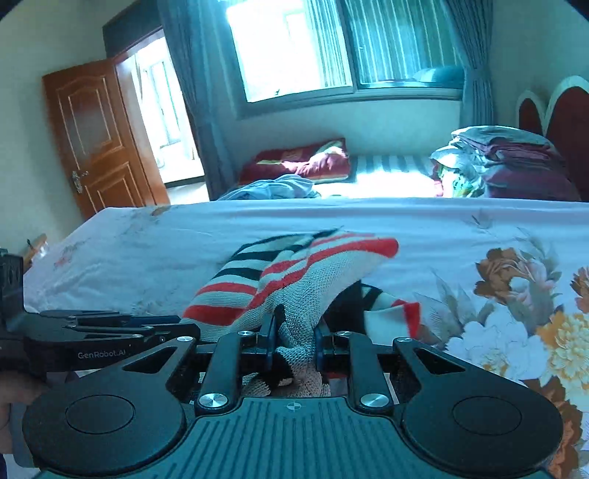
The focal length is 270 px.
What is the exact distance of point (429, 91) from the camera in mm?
1418

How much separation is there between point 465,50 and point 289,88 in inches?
50.99

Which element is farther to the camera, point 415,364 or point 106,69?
point 106,69

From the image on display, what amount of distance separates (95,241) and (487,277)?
860mm

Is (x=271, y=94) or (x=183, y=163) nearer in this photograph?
(x=271, y=94)

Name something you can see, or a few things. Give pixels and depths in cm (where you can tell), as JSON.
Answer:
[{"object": "sweater", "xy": [295, 273]}, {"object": "window", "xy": [331, 48]}, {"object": "wooden door", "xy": [95, 136], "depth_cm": 176.8}, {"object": "printed flowers", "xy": [515, 331], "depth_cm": 22.0}, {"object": "red pillow", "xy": [302, 162], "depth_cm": 155.2}]

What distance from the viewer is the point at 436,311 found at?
10.96 inches

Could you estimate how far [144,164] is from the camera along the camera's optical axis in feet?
7.688

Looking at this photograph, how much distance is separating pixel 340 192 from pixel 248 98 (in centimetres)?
120.3

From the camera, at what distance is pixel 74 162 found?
163.0 cm

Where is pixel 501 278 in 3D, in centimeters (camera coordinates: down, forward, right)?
(3.2, 28.4, 27.0)

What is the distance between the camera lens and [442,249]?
0.357 meters

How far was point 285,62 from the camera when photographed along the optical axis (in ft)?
5.434

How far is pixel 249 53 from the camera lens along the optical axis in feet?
5.418

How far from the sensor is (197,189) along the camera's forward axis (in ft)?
10.029

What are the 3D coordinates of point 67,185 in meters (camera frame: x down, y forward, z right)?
(-0.581, 1.678, -1.917)

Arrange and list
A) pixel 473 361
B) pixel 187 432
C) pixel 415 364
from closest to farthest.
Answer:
pixel 187 432
pixel 415 364
pixel 473 361

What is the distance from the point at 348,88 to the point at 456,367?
1.944 metres
